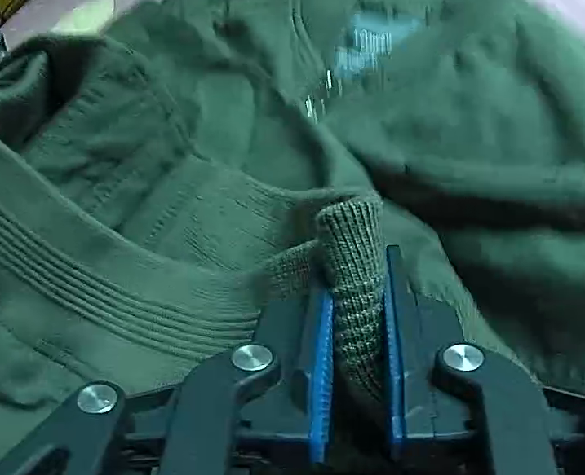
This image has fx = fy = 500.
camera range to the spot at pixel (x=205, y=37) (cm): 32.7
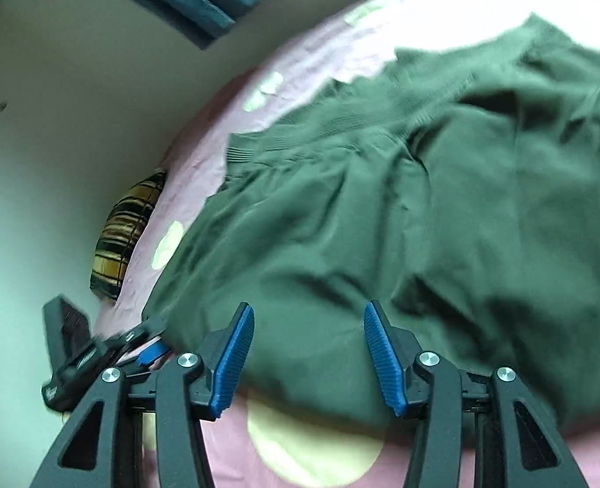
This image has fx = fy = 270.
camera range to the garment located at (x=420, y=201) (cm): 13.1
